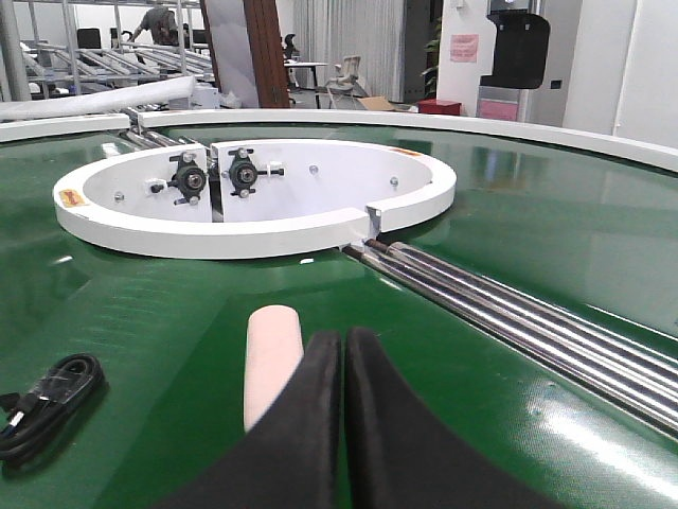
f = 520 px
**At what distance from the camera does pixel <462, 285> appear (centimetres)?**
57.7 centimetres

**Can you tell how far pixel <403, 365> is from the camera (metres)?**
0.435 metres

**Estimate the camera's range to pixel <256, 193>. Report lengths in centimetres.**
116.1 centimetres

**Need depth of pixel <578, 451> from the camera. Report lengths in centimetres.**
34.6 centimetres

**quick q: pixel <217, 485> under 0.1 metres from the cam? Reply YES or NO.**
YES

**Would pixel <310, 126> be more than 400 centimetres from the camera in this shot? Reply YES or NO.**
NO

